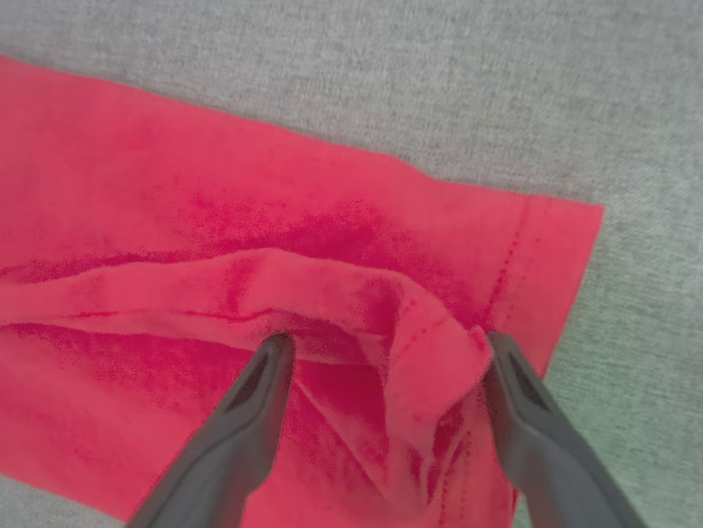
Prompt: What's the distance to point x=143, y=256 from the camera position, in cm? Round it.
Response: 14 centimeters

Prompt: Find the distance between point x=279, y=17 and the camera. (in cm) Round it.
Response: 14 centimeters

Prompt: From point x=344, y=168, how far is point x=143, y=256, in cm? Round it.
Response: 6 centimeters

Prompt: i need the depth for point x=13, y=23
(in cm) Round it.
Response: 16 centimeters

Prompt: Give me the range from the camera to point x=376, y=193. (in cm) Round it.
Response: 12 centimeters

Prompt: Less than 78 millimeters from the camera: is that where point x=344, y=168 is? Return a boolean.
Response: False

